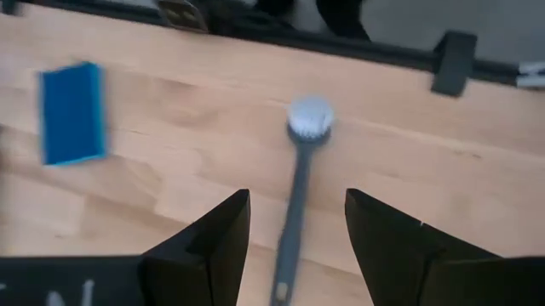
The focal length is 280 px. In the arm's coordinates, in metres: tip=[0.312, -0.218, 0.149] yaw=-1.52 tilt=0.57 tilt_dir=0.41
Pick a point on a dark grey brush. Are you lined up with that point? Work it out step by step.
Dark grey brush: pixel (296, 191)
Spot straight below the gripper: (322, 204)
Error right in the picture ≈ -0.020 m
Error up in the picture ≈ 0.011 m
Picture right, in the arm's axes = (cos(yaw), sin(yaw)) = (cos(-1.52), sin(-1.52)) = (0.051, -0.999)
Picture up, in the arm's axes = (-sin(yaw), cos(yaw)) = (0.999, 0.051)
Move = error right × picture right + error up × picture up = -0.020 × (0.051, -0.999) + 0.011 × (0.999, 0.051) = (0.010, 0.021) m
New position = tip + move = (0.312, -0.218) + (0.010, 0.021) = (0.322, -0.197) m
Length of the move = √(0.010² + 0.021²) = 0.023 m
Lined up (within 0.02 m)? 0.023 ≥ 0.02, so no
